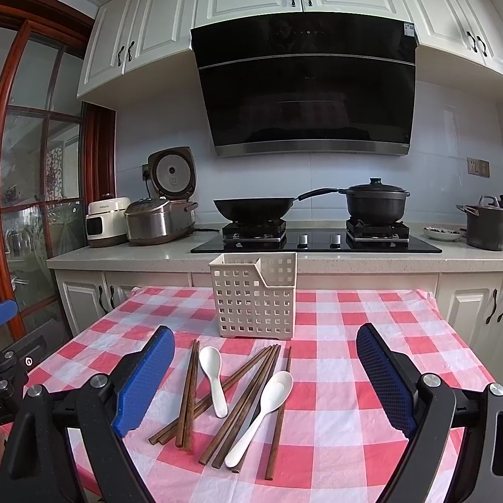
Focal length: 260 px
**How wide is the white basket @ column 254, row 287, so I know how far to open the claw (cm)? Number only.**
14.1

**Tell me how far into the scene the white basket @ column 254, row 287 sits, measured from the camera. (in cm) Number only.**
42.5

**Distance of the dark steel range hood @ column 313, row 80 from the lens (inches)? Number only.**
32.0

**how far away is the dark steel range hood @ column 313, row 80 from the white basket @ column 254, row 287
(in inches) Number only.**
34.5

